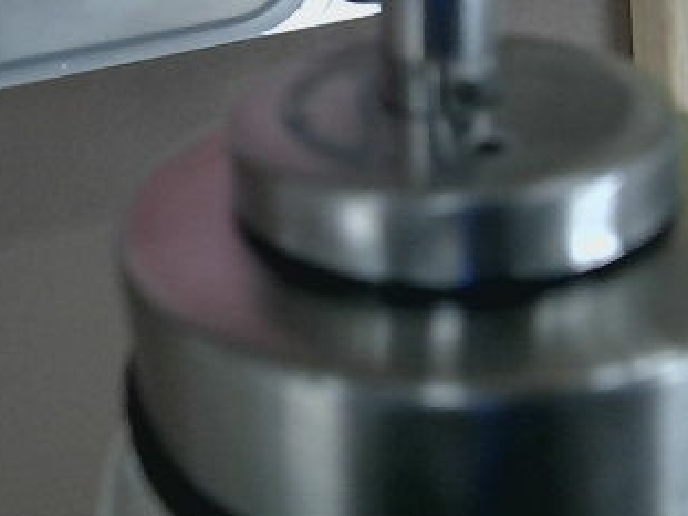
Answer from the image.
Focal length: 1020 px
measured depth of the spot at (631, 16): 318 mm
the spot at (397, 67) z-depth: 163 mm
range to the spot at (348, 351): 145 mm
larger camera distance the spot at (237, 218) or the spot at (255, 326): the spot at (237, 218)
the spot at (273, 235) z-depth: 167 mm
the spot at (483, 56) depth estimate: 166 mm
